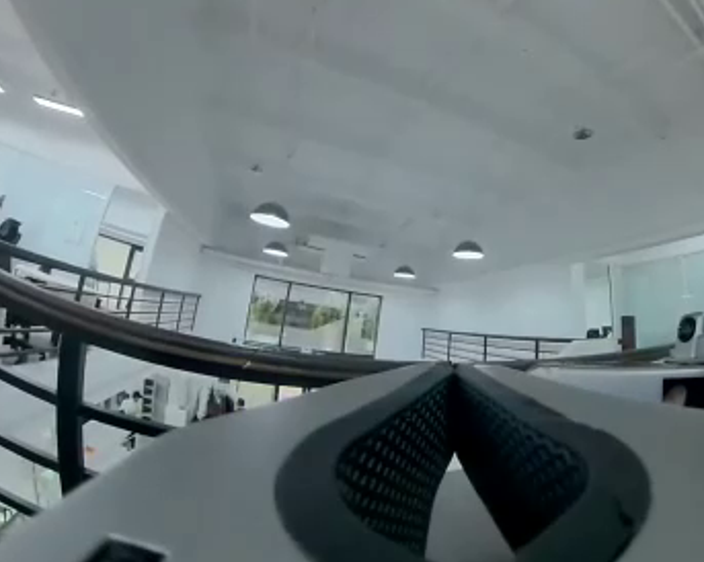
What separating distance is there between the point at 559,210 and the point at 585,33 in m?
3.155

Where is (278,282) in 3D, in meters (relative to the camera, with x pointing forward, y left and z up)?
(7.703, 1.734, -0.044)

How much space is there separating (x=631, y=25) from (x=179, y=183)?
19.770 ft

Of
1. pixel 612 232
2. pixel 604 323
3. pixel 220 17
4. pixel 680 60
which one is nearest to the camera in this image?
pixel 680 60

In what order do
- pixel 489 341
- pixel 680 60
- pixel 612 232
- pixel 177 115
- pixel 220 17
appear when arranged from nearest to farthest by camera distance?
pixel 680 60 < pixel 220 17 < pixel 612 232 < pixel 177 115 < pixel 489 341

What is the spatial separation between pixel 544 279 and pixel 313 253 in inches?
204.23

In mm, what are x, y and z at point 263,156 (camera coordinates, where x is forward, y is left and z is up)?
(5118, 1566, 1998)

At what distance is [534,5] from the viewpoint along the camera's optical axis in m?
1.529

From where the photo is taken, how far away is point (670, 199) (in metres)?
2.438

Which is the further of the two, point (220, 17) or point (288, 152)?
point (288, 152)

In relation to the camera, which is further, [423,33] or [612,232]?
[612,232]

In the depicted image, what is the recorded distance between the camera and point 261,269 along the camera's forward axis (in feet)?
25.313

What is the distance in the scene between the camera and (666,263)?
3.567 m

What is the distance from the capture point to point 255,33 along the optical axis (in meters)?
2.658

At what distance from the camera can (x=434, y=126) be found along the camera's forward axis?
3.522 metres

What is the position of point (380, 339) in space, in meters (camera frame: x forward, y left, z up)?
(7.524, -0.640, -1.385)

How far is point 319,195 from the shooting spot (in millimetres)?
6212

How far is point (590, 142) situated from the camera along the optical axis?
9.669 ft

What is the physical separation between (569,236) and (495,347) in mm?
2668

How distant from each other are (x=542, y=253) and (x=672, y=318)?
2606 millimetres

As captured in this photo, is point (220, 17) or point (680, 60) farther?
point (220, 17)

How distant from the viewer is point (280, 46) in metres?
2.777

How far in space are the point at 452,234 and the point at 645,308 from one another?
424.6 centimetres
